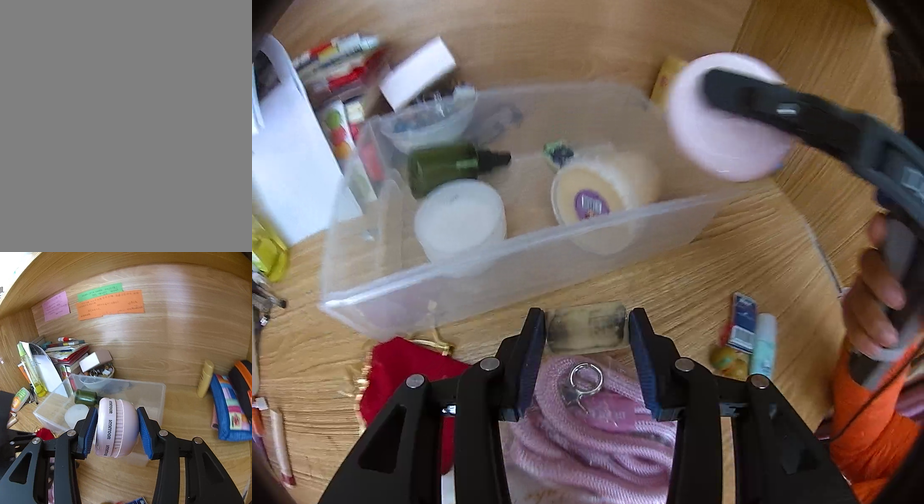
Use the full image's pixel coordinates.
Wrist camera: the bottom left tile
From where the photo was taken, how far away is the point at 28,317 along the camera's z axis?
339 mm

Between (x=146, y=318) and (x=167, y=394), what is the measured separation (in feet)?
0.70

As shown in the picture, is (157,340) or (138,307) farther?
(157,340)

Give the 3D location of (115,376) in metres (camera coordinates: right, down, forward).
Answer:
(-0.035, -0.007, 0.407)

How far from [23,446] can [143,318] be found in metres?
0.38

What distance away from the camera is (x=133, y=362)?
0.36 m

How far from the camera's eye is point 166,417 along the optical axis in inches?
10.24

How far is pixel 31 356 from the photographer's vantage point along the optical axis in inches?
8.97

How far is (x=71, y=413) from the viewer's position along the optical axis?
25.3 centimetres

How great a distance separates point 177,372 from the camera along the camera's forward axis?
1.079 feet

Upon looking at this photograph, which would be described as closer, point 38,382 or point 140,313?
point 140,313

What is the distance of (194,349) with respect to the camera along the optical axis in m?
0.28

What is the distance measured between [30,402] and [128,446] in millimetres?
444

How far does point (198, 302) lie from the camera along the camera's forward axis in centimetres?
20.5

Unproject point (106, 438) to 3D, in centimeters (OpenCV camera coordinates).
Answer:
(-1.4, 4.7, 8.4)

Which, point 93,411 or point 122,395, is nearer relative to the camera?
point 93,411

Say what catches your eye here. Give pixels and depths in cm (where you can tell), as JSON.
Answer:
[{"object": "black-orange case", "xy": [248, 388]}, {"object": "cream bottle", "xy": [205, 377], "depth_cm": 25.3}, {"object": "blue pouch", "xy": [228, 408]}, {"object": "white box", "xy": [89, 361], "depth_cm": 31.9}, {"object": "round pink case", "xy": [116, 426], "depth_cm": 8.7}, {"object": "clear plastic bin", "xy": [156, 388]}]

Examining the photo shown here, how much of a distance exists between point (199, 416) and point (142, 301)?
1.027 ft
